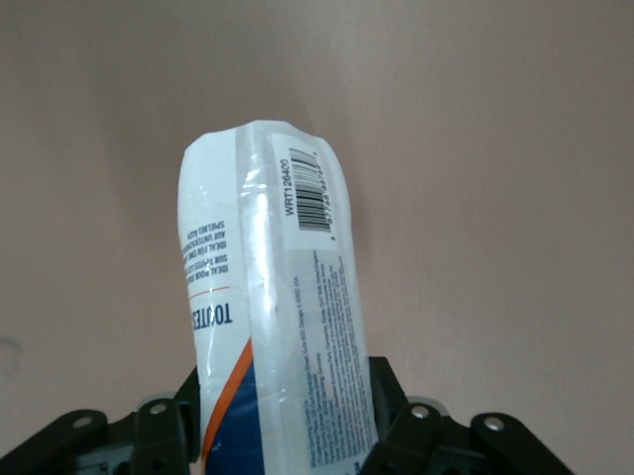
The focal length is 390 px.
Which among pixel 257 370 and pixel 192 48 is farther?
pixel 192 48

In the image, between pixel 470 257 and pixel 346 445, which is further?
pixel 470 257

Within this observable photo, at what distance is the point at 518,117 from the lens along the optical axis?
224 millimetres

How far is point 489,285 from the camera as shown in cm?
23.2

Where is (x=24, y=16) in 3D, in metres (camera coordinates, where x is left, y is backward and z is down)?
(0.178, -0.231, -0.136)

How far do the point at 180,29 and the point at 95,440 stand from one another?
0.724 ft

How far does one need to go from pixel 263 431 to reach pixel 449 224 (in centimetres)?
16.9

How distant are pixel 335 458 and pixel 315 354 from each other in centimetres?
2.9

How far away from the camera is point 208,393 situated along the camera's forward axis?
0.109m

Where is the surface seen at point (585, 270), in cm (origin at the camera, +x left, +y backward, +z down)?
(-16.0, -23.0, 1.7)

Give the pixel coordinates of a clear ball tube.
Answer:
(271, 296)

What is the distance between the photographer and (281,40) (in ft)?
0.741

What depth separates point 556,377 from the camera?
0.235 m

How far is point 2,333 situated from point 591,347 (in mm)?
372

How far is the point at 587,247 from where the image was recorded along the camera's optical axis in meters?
0.229

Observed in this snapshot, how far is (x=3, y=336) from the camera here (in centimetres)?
24.6

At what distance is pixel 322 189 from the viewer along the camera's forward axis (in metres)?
0.133
